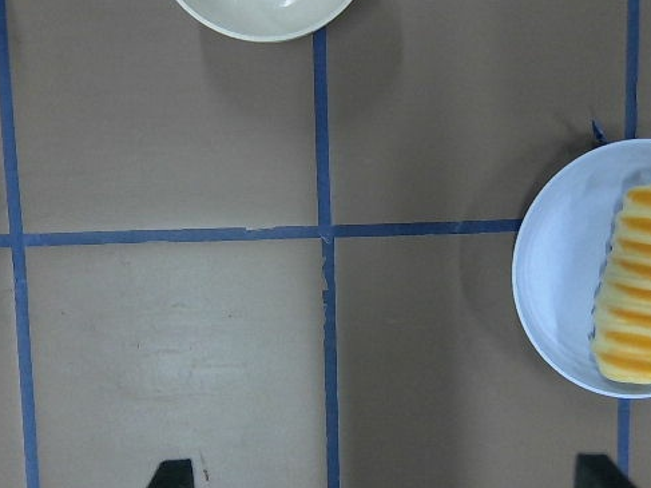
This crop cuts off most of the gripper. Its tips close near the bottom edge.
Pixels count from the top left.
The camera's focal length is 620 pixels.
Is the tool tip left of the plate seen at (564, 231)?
yes
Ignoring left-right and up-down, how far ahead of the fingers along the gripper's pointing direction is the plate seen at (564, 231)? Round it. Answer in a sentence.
To be level with the plate seen at (564, 231), the gripper must still advance 13 in.
